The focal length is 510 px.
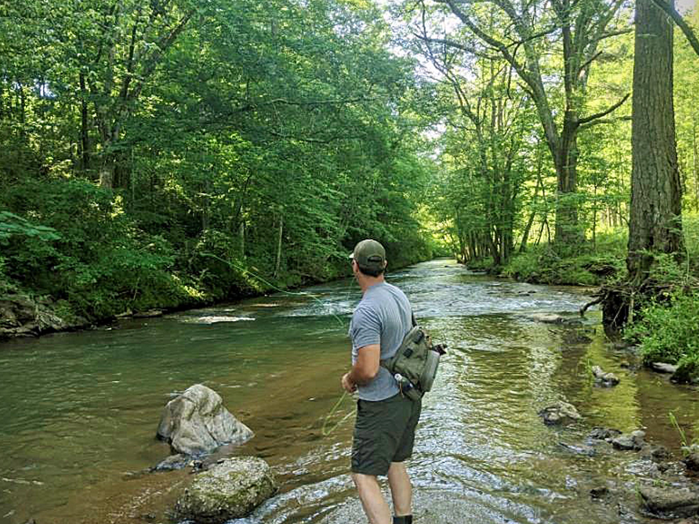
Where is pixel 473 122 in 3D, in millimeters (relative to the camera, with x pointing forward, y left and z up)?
(33530, -8047, 9089)

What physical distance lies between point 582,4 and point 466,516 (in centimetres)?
1149

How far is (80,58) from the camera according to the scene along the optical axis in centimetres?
1399

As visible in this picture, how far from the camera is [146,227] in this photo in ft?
67.8

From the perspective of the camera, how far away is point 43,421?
248 inches

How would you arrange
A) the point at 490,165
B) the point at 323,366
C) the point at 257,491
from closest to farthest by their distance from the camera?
the point at 257,491 < the point at 323,366 < the point at 490,165

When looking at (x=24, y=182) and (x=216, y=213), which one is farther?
(x=216, y=213)

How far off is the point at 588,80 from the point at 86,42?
2714cm

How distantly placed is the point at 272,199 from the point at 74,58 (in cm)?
1115

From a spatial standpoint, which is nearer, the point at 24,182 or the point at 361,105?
the point at 24,182

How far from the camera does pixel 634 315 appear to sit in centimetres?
984

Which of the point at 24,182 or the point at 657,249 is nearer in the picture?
the point at 657,249

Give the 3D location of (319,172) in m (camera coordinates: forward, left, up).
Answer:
(21.01, 1.27, 3.71)

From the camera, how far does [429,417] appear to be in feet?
20.6

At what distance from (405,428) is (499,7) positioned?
78.6 ft

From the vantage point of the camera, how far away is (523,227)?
33.3 meters

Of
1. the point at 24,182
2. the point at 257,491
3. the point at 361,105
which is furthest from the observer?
the point at 361,105

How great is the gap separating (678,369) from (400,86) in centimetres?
1304

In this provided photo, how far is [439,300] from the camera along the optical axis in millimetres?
18667

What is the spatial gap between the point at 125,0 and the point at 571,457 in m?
12.4

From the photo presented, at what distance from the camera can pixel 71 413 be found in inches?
260

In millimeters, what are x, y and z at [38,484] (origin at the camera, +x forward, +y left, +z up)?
(4606, 2848, -2041)

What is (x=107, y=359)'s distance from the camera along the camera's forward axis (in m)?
9.78
